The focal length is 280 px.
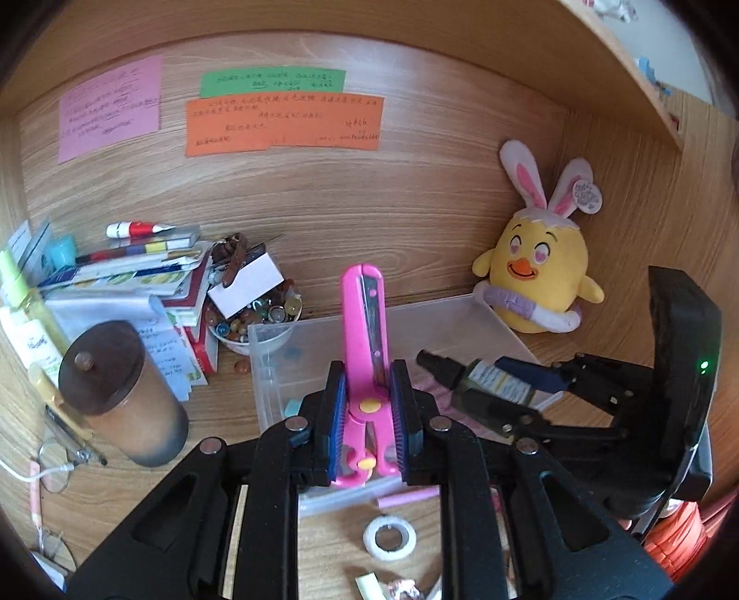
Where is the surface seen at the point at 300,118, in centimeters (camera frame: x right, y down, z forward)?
(-7.0, -18.3, 24.2)

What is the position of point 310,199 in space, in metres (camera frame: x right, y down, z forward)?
(-0.066, -0.112, 0.302)

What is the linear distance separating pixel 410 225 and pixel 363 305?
27.2cm

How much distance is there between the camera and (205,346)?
0.24 m

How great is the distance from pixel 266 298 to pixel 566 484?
0.976 feet

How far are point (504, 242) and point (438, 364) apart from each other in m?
0.27

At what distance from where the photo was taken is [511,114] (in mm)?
298

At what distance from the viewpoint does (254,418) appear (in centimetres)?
24.5

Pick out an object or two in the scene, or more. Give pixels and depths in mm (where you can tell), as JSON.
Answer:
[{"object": "tape roll", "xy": [389, 538], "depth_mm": 169}, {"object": "clear plastic bin", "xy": [296, 365]}, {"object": "brown lidded mug", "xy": [120, 397]}]

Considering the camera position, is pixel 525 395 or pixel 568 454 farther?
pixel 525 395

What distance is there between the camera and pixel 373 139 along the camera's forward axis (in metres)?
0.28

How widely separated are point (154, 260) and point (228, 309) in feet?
0.30

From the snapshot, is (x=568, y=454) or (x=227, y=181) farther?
(x=227, y=181)

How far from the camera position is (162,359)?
22.0 cm

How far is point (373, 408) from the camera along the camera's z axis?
4.43 inches

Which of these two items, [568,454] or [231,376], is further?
[231,376]

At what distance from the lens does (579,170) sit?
1.006ft

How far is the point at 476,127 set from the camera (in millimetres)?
302
